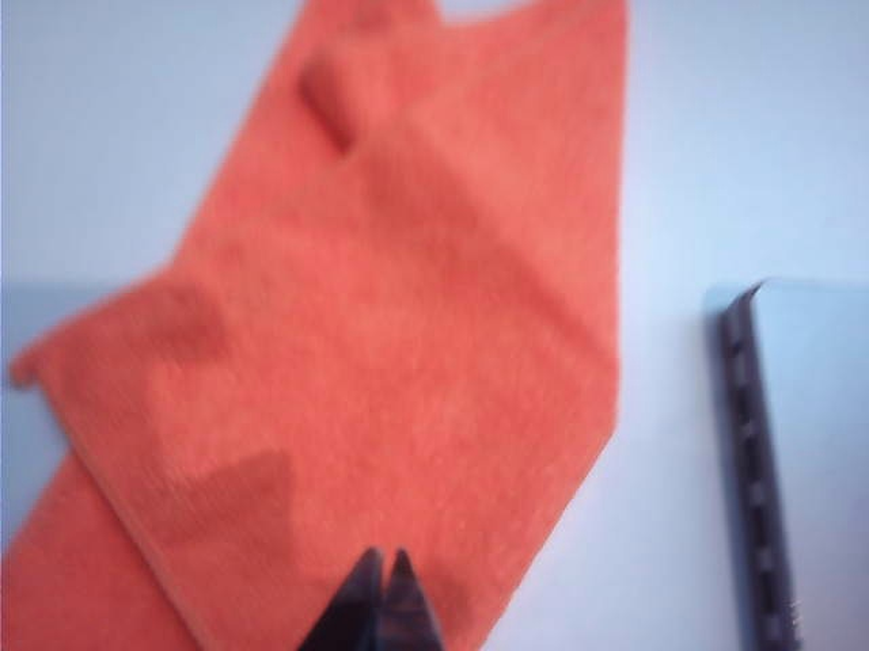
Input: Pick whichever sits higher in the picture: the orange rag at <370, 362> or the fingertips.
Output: The orange rag at <370, 362>.
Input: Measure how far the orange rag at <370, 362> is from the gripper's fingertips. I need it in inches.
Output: Approximately 4.3 inches.
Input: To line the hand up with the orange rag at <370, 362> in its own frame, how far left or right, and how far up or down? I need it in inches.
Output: Left: 0.6 inches, down: 1.1 inches.
